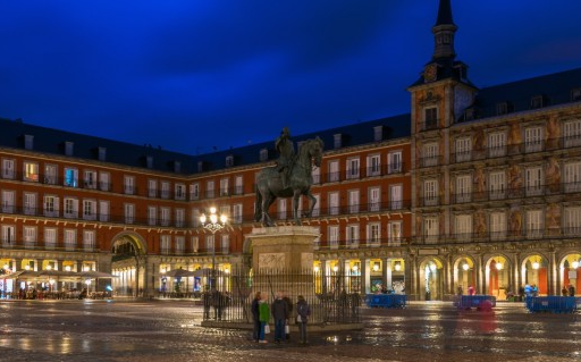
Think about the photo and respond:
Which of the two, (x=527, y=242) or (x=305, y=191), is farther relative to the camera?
(x=527, y=242)

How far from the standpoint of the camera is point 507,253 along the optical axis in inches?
2254

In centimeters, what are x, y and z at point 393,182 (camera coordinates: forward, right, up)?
(6495, 825, -11)

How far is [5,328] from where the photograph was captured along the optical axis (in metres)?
22.5

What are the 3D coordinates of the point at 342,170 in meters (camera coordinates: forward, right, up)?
(68.47, 4.37, 0.84)

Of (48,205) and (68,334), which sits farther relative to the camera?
(48,205)

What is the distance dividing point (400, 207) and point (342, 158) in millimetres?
7416

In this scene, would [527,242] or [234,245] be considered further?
[234,245]

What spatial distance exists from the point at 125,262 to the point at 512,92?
127ft

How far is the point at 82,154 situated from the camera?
239 ft

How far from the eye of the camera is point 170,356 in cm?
1435

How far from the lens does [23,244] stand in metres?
66.5

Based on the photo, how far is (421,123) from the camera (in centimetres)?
6343

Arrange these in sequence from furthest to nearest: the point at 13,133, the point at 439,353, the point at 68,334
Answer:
1. the point at 13,133
2. the point at 68,334
3. the point at 439,353

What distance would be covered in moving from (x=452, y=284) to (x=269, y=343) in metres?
44.5

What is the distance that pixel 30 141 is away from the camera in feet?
225

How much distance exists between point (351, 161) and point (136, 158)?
22228 millimetres

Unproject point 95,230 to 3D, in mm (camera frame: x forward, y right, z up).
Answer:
(71483, -17351, -4458)

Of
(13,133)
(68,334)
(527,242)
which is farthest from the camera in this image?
(13,133)

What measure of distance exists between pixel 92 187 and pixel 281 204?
17.2m

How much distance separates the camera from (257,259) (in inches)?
883

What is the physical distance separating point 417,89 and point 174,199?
27433 mm

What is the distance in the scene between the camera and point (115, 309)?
39.2m
